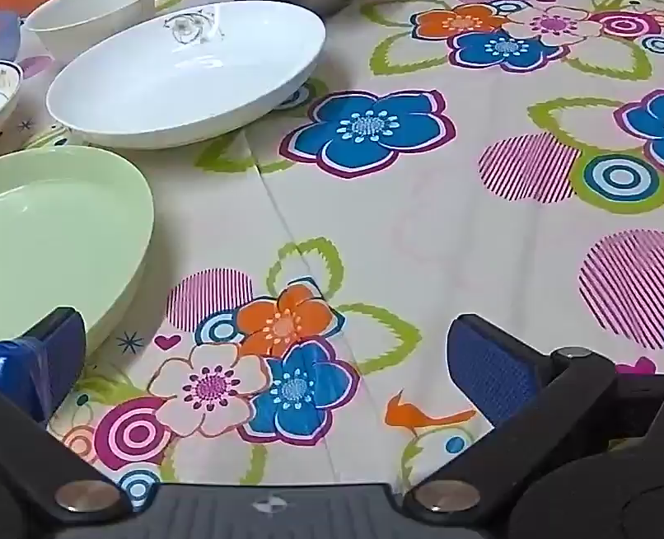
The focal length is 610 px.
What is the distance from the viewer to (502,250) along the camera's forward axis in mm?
240

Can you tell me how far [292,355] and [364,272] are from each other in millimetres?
47

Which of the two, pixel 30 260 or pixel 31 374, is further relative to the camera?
pixel 30 260

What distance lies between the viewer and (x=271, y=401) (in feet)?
0.67

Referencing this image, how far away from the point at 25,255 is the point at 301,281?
0.14m

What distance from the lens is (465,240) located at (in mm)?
248

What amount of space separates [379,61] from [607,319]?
23.6cm

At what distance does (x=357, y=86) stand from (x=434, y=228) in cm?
13.6

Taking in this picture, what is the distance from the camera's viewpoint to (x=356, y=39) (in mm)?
405

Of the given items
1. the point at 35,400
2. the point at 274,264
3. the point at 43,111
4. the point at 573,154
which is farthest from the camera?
the point at 43,111

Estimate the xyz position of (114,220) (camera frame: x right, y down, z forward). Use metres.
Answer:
(-0.106, -0.022, 0.288)

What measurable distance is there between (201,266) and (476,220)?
4.63 inches

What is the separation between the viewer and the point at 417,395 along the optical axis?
199 millimetres

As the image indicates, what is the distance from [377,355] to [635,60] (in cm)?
26.3

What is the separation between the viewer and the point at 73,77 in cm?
36.3

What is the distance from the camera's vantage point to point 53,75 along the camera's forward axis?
44.1 cm

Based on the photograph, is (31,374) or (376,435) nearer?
(31,374)

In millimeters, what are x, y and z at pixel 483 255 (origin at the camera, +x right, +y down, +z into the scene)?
(60, -5, 240)

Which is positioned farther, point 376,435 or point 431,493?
point 376,435

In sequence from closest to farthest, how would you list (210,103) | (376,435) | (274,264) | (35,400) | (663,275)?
(35,400), (376,435), (663,275), (274,264), (210,103)

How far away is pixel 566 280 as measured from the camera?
223 millimetres

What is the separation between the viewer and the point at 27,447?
0.06 meters

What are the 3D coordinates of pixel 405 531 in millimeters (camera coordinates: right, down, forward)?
(8, 26, 56)
